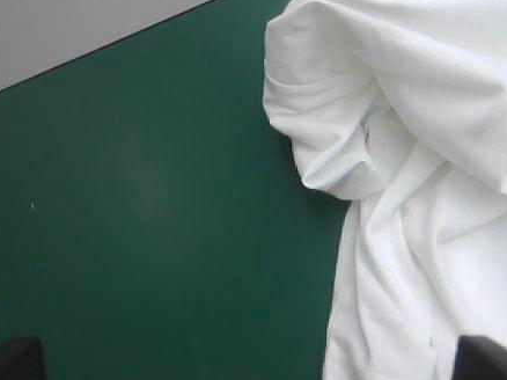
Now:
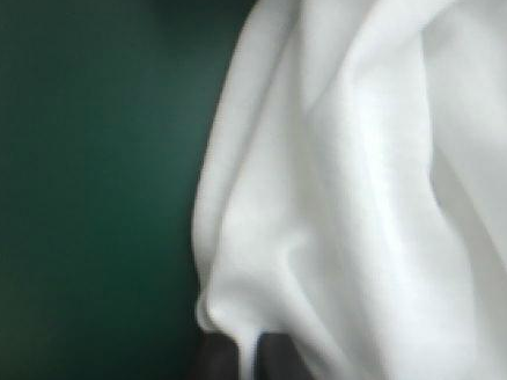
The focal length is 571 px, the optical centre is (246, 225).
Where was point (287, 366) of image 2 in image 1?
on the gripper
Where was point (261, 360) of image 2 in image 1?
on the gripper
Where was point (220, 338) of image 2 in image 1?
on the gripper
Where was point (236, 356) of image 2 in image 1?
on the gripper
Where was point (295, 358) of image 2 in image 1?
on the gripper
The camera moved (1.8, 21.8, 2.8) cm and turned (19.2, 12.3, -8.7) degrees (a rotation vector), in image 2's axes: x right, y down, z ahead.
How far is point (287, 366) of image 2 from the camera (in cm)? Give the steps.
Same point in image 1: it moves with the camera, so can't triangulate
Depth ≈ 10.0 cm
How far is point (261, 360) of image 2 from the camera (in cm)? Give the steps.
Same point in image 1: it moves with the camera, so can't triangulate
Depth ≈ 10.5 cm
